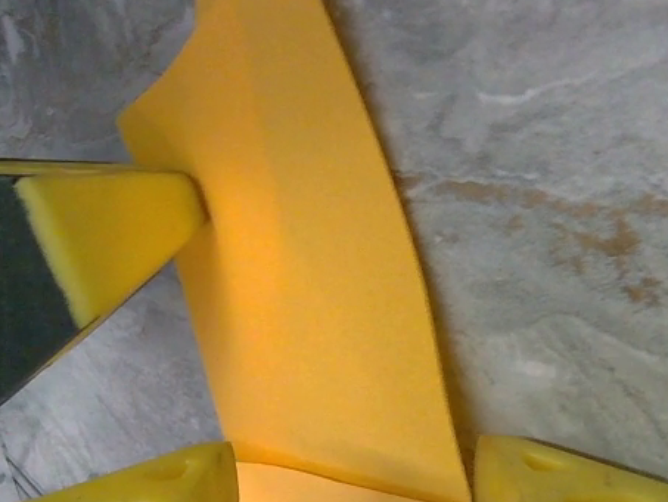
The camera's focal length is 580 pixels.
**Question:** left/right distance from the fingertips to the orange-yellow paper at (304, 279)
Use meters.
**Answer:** Taken left-right from the claw, the orange-yellow paper at (304, 279) is located 0.010 m to the left.

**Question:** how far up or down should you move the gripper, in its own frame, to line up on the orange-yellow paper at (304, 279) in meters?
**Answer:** In the wrist camera image, the vertical offset of the orange-yellow paper at (304, 279) from the gripper's pointing line is 0.014 m up.

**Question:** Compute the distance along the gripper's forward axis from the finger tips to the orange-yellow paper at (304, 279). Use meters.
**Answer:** Counting only the direction the gripper points, the orange-yellow paper at (304, 279) is ahead of the jaw tips by 0.037 m.

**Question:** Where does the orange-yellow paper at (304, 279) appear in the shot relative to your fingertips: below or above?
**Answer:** The orange-yellow paper at (304, 279) appears above the fingertips in the shot.

